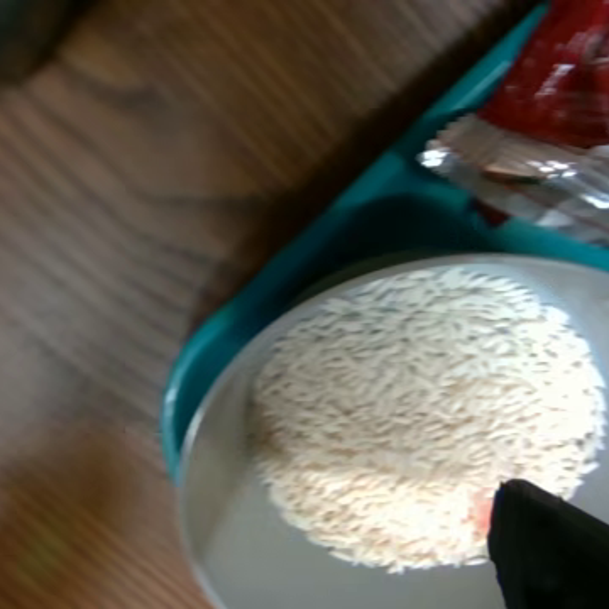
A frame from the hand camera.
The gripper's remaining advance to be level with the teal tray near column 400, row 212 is 6.1 cm.
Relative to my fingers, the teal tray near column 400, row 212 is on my right.
